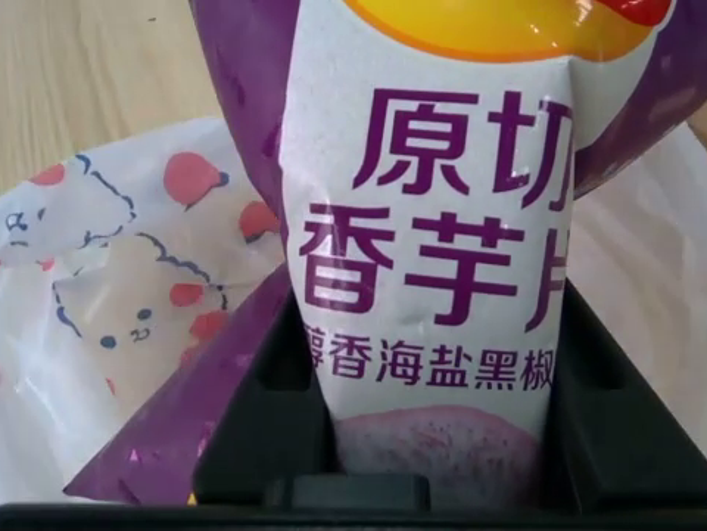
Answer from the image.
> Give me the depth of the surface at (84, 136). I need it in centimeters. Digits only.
34.3
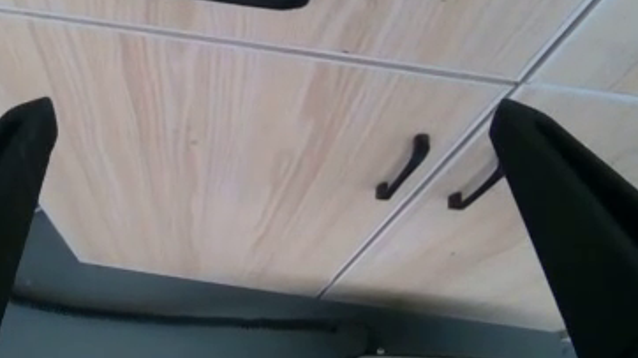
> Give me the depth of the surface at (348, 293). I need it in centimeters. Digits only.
101.9
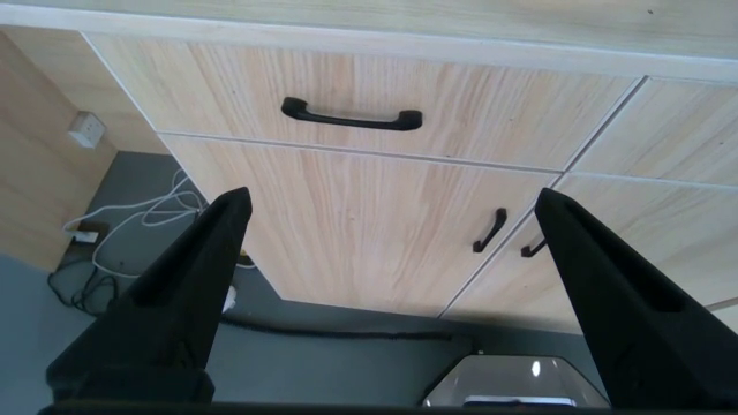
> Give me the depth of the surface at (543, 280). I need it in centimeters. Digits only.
70.0
